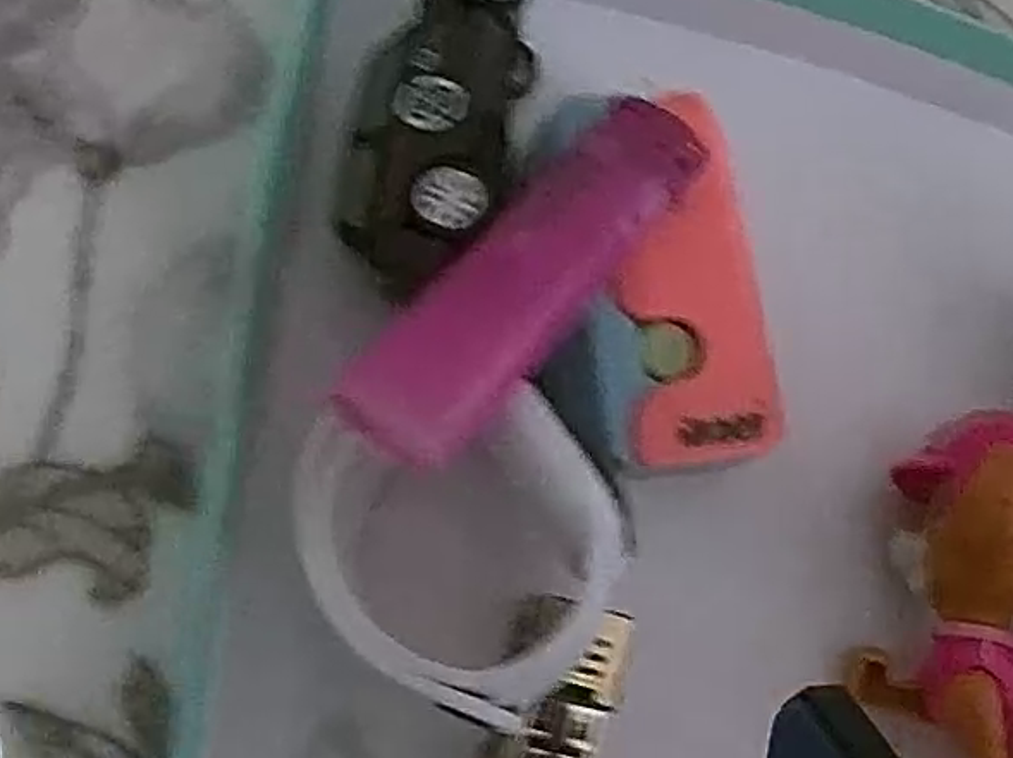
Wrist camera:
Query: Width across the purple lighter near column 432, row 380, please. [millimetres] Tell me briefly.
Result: Somewhere near 19 millimetres.
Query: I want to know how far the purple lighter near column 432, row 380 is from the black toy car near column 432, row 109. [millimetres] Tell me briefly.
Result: Somewhere around 50 millimetres.
